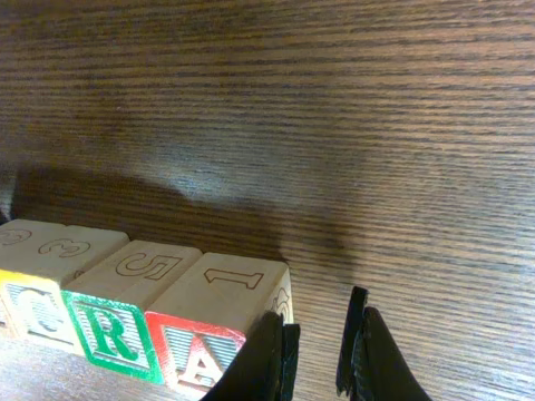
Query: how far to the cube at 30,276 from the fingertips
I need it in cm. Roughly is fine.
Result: around 8 centimetres
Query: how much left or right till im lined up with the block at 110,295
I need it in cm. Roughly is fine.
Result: 5 centimetres left
